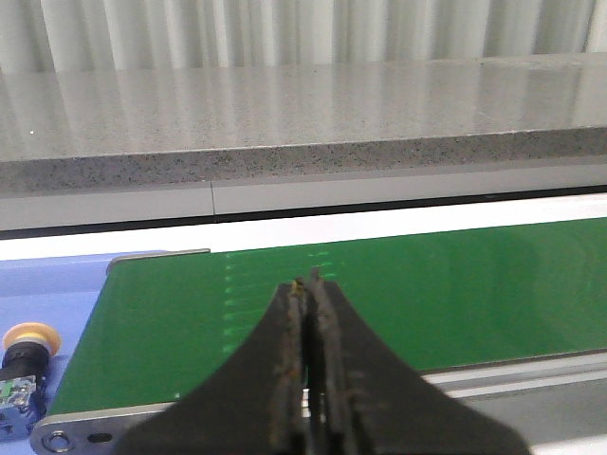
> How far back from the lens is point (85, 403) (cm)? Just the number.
24.3
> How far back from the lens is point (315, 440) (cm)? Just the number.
10.2
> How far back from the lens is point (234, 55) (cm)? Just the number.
106.8
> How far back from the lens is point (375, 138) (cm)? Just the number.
54.8
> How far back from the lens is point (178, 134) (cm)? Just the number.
58.4
